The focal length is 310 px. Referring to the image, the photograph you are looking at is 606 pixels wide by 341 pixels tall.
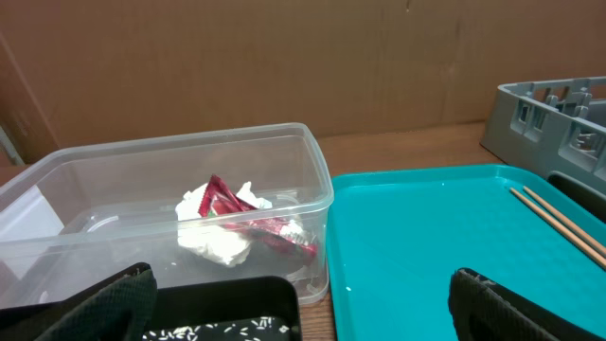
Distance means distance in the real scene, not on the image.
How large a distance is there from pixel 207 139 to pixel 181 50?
0.239 meters

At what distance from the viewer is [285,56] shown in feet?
1.791

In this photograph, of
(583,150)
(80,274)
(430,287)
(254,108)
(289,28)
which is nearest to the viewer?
(80,274)

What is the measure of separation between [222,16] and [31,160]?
540 millimetres

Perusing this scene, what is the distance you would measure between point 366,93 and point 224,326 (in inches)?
18.50

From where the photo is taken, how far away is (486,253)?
32.1 centimetres

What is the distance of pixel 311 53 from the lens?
0.546 metres

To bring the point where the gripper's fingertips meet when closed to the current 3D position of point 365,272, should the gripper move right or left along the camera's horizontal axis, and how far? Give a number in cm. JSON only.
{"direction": "right", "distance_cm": 6.4}

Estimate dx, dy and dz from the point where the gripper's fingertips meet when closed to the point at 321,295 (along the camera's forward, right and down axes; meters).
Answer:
(0.190, 0.018, 0.081)

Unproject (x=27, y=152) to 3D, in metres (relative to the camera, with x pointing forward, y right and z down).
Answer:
(0.653, -0.592, -0.039)

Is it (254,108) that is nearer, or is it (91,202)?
(91,202)

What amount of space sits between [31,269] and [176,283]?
0.361ft

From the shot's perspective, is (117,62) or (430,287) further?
(117,62)

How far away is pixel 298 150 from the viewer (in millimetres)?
396

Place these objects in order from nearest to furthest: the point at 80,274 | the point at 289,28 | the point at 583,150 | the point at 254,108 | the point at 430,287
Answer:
the point at 80,274 → the point at 430,287 → the point at 583,150 → the point at 289,28 → the point at 254,108

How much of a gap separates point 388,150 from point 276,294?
374mm

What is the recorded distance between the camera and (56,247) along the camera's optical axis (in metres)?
0.229

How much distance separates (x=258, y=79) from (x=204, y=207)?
319 millimetres

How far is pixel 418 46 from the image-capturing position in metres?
0.553

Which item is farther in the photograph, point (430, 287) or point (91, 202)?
point (91, 202)

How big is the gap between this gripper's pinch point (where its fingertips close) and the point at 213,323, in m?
0.215

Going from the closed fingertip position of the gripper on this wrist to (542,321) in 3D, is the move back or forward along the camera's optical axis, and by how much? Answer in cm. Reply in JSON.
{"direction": "back", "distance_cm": 3.3}

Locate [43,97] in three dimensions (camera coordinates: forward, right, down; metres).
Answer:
(0.562, -0.481, -0.137)

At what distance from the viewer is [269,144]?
39.9 centimetres

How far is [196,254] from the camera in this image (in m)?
0.249

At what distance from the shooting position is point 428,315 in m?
0.265

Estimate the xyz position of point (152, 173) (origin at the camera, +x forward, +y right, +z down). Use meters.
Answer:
(0.401, -0.197, 0.003)
